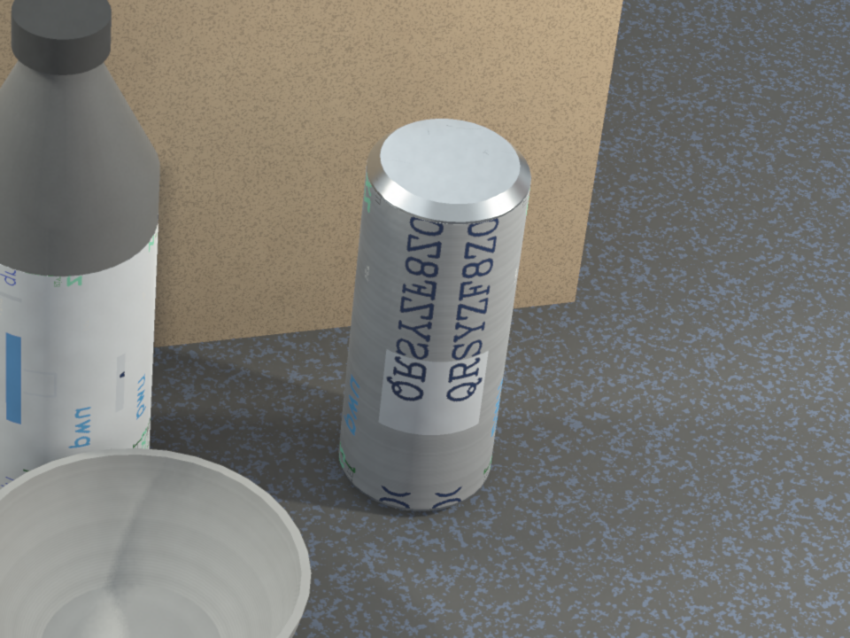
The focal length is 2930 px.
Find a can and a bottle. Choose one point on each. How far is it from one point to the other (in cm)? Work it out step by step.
Can: at (431, 312), depth ≈ 94.3 cm
Bottle: at (73, 245), depth ≈ 89.8 cm
Offset in the image plane ≈ 11.2 cm
Depth offset = 94.3 - 89.8 = 4.5 cm
Distance = √(offset in the image plane² + depth offset²) = √(11.2² + 4.5²) = 12.1 cm
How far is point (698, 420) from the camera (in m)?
1.055
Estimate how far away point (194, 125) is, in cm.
99.8
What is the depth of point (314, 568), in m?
0.980
